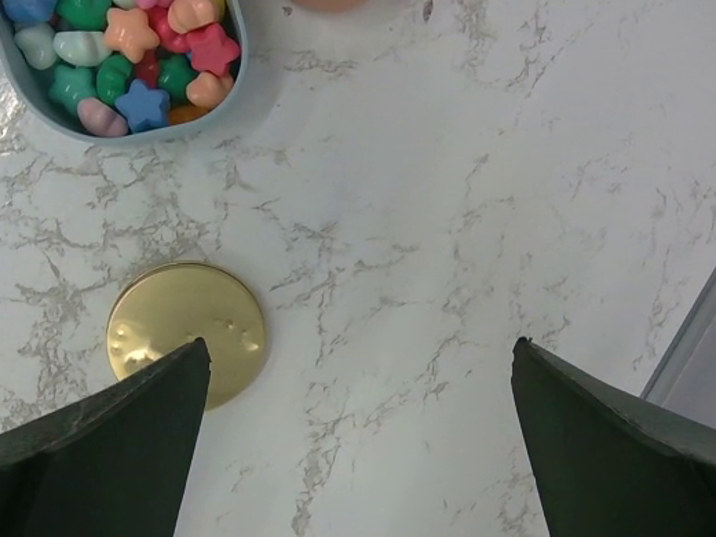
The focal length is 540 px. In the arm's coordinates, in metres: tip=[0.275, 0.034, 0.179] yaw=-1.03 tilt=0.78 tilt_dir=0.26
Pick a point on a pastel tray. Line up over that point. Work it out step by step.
Pastel tray: pixel (121, 33)
Where the gripper would land: (283, 283)
Gap right in the image ~ -0.075 m
Gap up in the image ~ 0.122 m
Image right, in the arm's axes = (cos(yaw), sin(yaw)) = (cos(-1.03), sin(-1.03)) = (0.515, -0.857)
Image up, in the arm's axes = (-sin(yaw), cos(yaw)) = (0.857, 0.515)
Move = gap right * image right + gap up * image up = -0.075 * (0.515, -0.857) + 0.122 * (0.857, 0.515) = (0.066, 0.127) m
Goal = tip + move = (0.275, 0.034) + (0.066, 0.127) = (0.341, 0.161) m
Distance to move = sqrt(0.066**2 + 0.127**2) = 0.143 m
Lined up already (within 0.02 m)? 0.143 >= 0.02, so no
